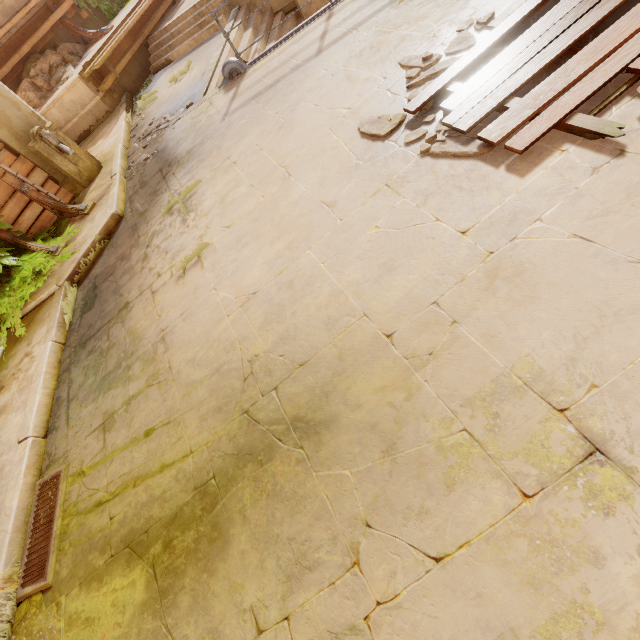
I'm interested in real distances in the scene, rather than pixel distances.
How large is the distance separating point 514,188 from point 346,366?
6.62ft

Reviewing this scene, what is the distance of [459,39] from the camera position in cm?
384

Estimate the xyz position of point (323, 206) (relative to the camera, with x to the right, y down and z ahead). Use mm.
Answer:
(40, -1284, 3621)

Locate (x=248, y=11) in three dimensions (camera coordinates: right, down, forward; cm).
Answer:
(-210, -905, 938)

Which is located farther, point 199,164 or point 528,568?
point 199,164

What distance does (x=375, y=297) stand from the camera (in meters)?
2.77

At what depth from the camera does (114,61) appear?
9633mm

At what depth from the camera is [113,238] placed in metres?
5.85

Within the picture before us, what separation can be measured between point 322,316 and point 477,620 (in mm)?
2179

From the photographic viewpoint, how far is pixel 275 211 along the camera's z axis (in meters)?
3.99

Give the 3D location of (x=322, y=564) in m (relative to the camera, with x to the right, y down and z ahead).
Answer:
(0.02, 1.57, 2.05)

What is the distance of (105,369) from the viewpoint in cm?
410

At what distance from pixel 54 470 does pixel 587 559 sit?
15.9ft

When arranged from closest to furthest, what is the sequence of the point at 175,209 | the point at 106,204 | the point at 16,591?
the point at 16,591, the point at 175,209, the point at 106,204

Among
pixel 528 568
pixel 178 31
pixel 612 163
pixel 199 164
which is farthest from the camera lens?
pixel 178 31

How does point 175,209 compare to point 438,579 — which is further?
point 175,209

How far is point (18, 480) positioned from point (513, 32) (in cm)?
736

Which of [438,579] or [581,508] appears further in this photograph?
[438,579]

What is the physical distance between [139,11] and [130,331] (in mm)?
11014

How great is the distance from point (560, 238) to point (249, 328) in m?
2.72

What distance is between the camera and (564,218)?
92.4 inches

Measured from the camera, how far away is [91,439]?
3.61 metres

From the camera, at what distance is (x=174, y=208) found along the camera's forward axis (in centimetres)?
529
